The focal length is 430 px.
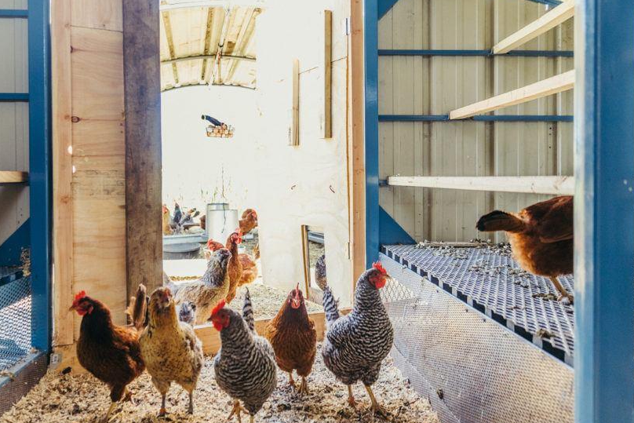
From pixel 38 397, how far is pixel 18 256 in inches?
29.2

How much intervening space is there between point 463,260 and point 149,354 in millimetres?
1812

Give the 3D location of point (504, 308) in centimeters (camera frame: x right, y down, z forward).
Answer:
(69, 36, 168)

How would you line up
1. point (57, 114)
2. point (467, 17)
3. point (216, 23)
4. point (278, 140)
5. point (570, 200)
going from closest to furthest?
point (570, 200)
point (57, 114)
point (467, 17)
point (278, 140)
point (216, 23)

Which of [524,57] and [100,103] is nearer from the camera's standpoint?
[100,103]

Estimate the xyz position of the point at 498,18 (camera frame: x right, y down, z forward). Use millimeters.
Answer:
(1319, -1421, 3209)

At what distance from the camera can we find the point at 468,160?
330 cm

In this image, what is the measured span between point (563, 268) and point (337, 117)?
1946 mm

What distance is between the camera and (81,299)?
69.7 inches

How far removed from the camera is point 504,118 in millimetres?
3266

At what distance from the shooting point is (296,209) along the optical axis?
3911 mm

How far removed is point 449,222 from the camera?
330 centimetres

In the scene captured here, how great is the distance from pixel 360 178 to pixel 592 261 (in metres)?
2.10

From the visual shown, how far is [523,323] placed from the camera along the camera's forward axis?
1.50 metres

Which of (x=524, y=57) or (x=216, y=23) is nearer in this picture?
(x=524, y=57)

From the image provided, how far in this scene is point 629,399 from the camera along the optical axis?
3.30 feet

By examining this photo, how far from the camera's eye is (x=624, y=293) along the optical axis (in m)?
1.00

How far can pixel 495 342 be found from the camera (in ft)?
5.26

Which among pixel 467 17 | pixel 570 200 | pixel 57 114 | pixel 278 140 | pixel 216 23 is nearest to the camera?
pixel 570 200

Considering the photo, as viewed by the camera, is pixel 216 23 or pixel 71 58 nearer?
pixel 71 58

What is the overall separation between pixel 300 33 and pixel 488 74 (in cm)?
161

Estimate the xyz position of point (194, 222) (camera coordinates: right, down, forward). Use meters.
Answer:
(-2.21, 0.19, 7.53)

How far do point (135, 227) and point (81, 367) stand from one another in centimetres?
81
